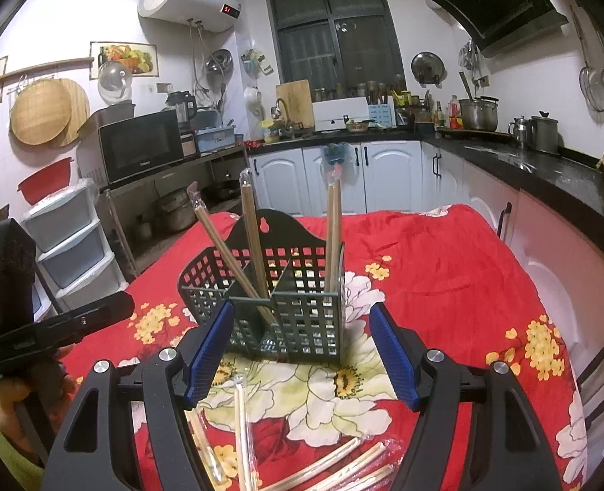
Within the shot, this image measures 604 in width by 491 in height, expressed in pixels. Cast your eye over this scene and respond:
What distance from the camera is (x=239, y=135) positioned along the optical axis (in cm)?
175.6

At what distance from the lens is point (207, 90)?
5.570 ft

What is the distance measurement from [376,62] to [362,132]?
771mm

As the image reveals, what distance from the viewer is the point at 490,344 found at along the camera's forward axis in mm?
202

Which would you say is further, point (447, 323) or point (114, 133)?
point (114, 133)

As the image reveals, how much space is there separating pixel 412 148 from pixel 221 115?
158.9cm

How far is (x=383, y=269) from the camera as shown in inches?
15.25

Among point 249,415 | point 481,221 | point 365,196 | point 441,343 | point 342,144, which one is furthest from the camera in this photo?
point 365,196

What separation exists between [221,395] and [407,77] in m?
2.320

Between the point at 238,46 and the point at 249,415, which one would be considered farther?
the point at 238,46

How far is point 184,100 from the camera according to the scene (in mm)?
1139

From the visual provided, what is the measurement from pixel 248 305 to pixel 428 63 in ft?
7.381

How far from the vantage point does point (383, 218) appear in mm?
566

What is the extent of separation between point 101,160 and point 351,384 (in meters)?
1.153

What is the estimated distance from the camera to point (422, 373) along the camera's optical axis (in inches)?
2.65

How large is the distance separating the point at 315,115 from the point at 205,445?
229.7 centimetres

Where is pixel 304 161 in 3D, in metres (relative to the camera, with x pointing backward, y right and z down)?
(-1.673, 0.016, -0.597)

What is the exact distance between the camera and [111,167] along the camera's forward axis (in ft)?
2.485

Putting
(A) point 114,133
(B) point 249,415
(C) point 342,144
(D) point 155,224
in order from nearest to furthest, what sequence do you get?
(B) point 249,415 < (A) point 114,133 < (D) point 155,224 < (C) point 342,144

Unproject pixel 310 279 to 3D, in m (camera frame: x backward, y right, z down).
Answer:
(-0.288, 0.010, 0.039)

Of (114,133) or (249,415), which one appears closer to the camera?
(249,415)

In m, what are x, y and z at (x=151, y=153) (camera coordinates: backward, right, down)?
(-0.889, -0.670, -0.410)

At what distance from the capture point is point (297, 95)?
6.309ft
